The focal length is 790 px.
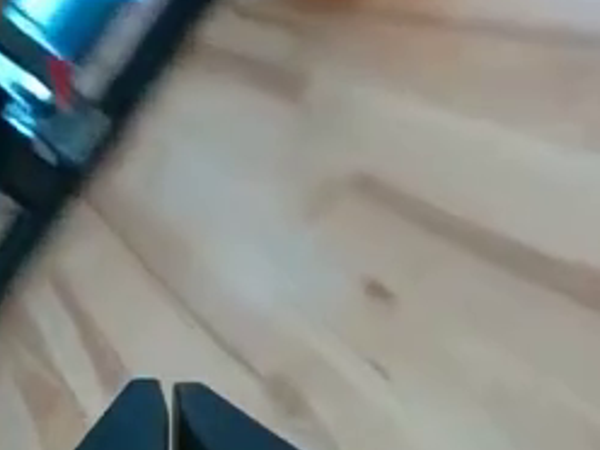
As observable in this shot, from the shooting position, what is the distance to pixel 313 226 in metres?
0.448

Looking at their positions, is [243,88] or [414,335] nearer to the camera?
[414,335]

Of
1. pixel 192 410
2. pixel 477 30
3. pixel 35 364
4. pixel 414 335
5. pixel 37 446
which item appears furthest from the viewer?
pixel 35 364

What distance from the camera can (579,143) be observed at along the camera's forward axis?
36.4cm

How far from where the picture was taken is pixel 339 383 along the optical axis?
373 millimetres

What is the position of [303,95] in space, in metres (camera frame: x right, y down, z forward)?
(-0.001, -0.082, 0.526)

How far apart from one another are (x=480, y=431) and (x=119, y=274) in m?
0.321

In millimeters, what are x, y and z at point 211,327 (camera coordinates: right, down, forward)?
(-52, 60, 458)

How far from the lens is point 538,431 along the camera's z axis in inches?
11.92

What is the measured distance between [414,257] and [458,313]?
0.042m

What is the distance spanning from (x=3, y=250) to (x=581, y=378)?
529 millimetres

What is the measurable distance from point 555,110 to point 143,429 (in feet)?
1.086

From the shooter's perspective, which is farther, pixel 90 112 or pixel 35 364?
pixel 90 112

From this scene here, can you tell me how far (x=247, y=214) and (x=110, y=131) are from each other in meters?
0.251

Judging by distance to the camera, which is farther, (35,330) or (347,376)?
(35,330)

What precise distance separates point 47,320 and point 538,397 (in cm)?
40.9

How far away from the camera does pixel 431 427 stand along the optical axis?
1.086ft

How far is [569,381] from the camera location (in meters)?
0.307

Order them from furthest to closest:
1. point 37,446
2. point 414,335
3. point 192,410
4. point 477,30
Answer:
point 37,446
point 477,30
point 414,335
point 192,410

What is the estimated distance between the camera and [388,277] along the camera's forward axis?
0.392 m

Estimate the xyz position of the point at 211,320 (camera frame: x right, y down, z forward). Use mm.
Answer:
(-52, 56, 463)

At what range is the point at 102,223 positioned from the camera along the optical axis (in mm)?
629

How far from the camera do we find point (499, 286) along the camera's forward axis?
0.348m
